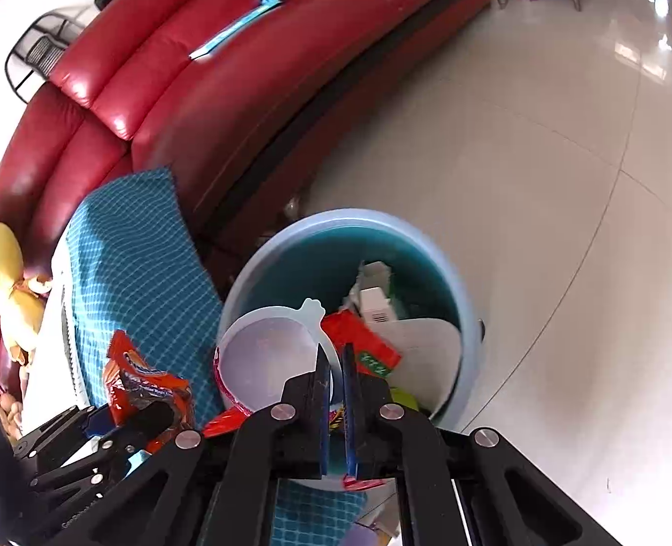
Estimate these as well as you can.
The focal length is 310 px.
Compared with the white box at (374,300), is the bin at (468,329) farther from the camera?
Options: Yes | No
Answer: No
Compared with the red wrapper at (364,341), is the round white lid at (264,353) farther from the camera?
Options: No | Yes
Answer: No
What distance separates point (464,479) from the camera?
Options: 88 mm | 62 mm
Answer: 62 mm
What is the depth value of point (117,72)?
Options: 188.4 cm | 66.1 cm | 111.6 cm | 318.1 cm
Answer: 66.1 cm
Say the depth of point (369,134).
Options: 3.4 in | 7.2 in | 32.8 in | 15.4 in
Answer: 32.8 in
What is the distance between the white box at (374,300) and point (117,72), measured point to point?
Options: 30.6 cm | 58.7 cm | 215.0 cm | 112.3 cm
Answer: 112.3 cm
